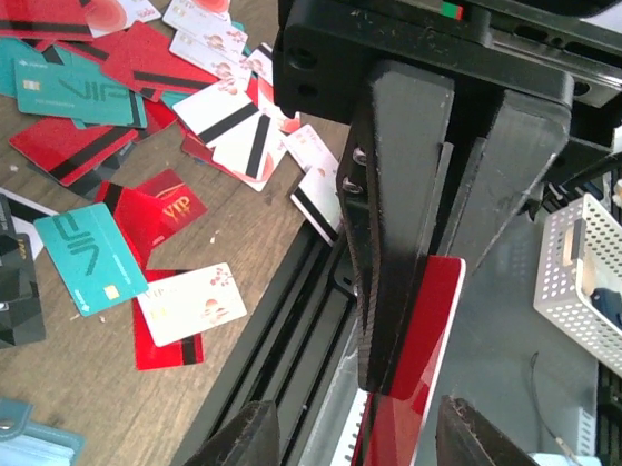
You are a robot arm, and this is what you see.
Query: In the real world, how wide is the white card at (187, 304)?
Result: 5.4 cm
